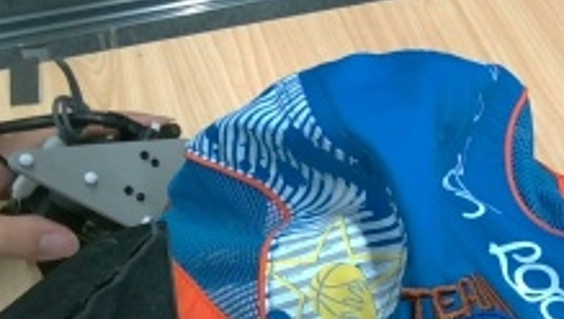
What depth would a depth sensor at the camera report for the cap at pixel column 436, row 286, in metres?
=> Roughly 0.113 m
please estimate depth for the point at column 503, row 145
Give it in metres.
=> Roughly 0.181 m
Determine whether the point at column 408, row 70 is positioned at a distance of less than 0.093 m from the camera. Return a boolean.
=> False
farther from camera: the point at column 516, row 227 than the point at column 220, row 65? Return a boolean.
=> False
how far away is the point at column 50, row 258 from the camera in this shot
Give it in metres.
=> Roughly 0.315 m
